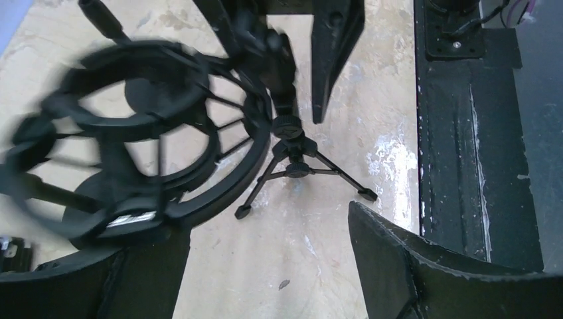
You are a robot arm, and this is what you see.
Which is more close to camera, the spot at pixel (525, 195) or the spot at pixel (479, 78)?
The spot at pixel (525, 195).
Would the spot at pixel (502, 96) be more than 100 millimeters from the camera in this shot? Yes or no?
Yes.
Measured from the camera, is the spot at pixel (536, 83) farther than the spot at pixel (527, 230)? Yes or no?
Yes.
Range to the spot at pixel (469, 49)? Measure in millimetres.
370 millimeters.
